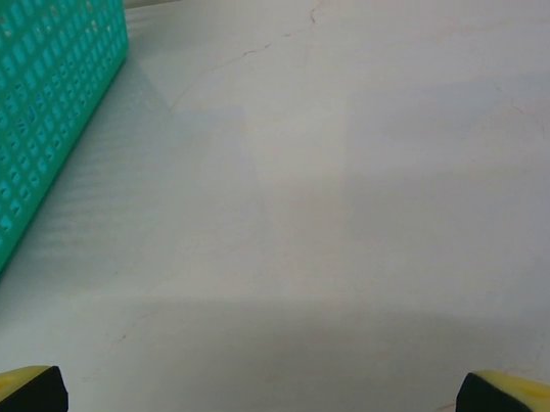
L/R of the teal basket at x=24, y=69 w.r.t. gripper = left
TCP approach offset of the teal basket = 141 millimetres
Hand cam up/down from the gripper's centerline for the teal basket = up
